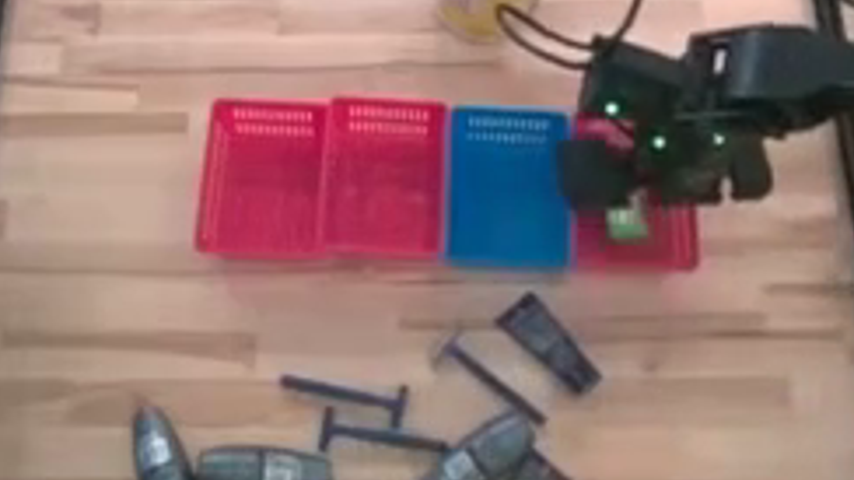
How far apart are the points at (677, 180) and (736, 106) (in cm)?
14.0
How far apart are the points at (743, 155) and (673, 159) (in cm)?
10.4
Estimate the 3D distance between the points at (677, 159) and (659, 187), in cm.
4.2
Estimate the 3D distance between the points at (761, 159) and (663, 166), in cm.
11.1
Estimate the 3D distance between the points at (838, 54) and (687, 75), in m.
0.110
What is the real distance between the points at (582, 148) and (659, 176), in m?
0.066
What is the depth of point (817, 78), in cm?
75.3
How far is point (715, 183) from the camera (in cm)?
96.3
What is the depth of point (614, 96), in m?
0.834
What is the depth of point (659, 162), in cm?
90.3
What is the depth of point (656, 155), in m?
0.904
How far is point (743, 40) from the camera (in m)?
0.791
